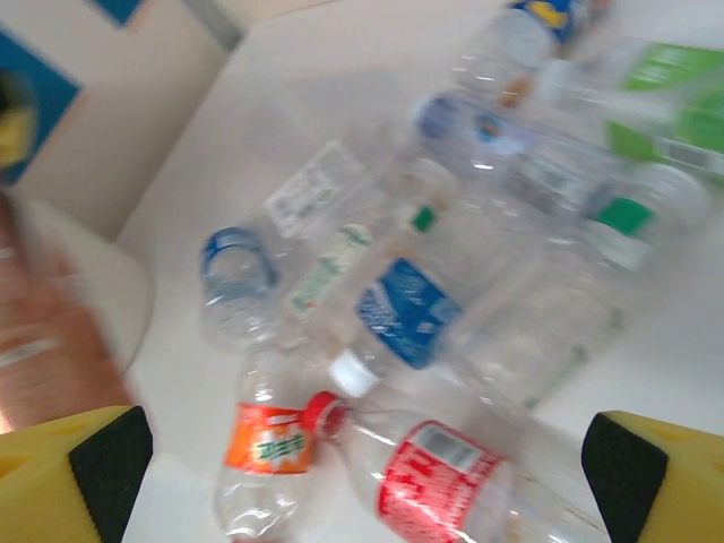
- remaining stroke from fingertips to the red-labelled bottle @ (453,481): 74 millimeters.
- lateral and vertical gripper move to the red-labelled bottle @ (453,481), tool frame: 42 millimeters right, 111 millimeters down.
